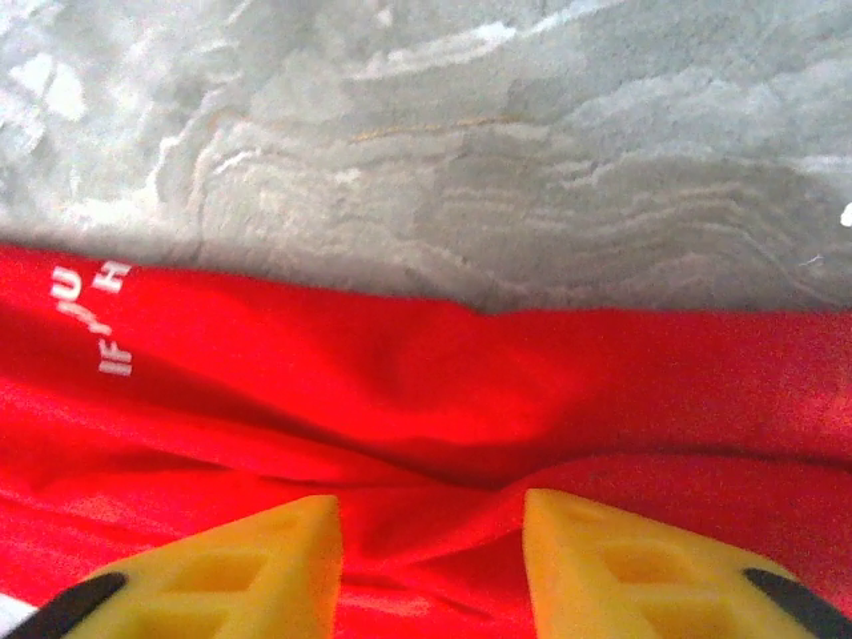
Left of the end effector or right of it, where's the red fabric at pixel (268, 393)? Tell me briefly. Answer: It's left for the red fabric at pixel (268, 393).
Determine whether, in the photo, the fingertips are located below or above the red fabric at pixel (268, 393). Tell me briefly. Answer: The fingertips appear below the red fabric at pixel (268, 393) in the photo.
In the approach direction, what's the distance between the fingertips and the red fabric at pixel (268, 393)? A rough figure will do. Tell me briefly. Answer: 2 cm from the fingertips.
